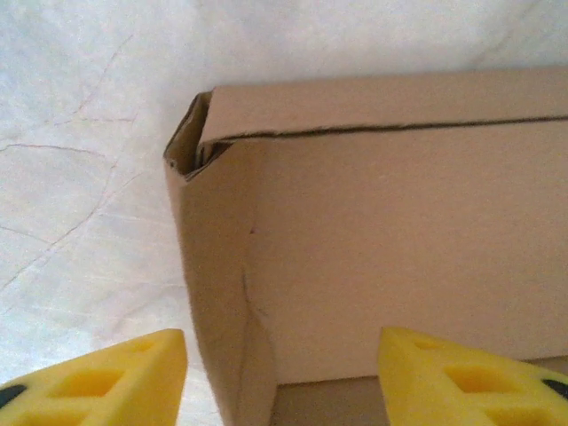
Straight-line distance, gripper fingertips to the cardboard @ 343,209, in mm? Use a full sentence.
The distance from the fingertips to the cardboard @ 343,209 is 61 millimetres.

